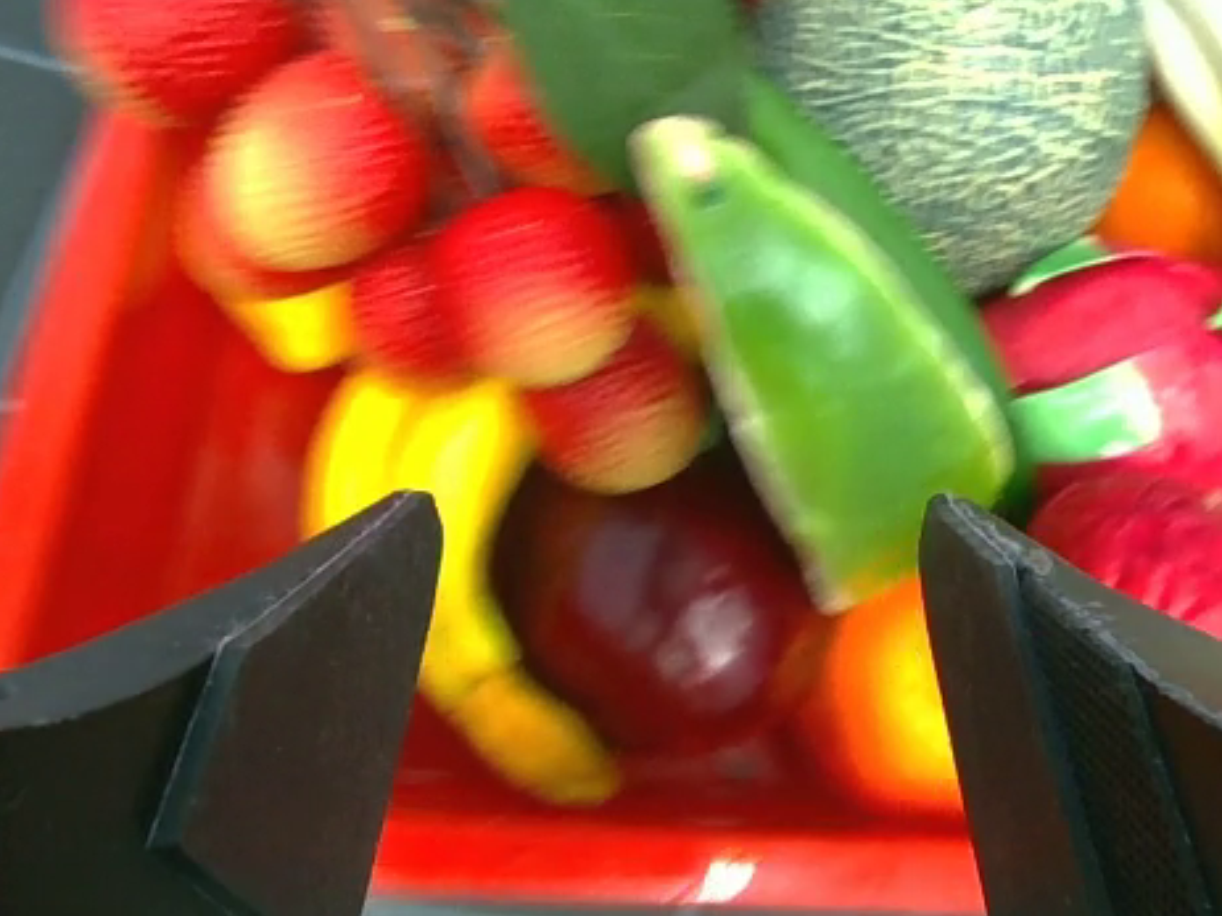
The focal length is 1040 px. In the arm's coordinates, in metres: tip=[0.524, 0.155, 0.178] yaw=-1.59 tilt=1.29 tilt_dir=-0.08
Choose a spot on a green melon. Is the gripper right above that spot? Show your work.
Green melon: pixel (948, 17)
Where the gripper would land: (588, 632)
Error right in the image ≈ 0.072 m
Error up in the image ≈ 0.141 m
Image right, in the arm's axes = (cos(yaw), sin(yaw)) = (cos(-1.59), sin(-1.59)) = (-0.019, -1.000)
Image up, in the arm's axes = (-sin(yaw), cos(yaw)) = (1.000, -0.019)
Move = error right × image right + error up × image up = 0.072 × (-0.019, -1.000) + 0.141 × (1.000, -0.019) = (0.140, -0.075) m
Target = tip + move = (0.524, 0.155) + (0.140, -0.075) = (0.664, 0.080) m
Length of the move = √(0.140² + (-0.075)²) = 0.159 m
Lined up (within 0.02 m)? 0.159 ≥ 0.02, so no
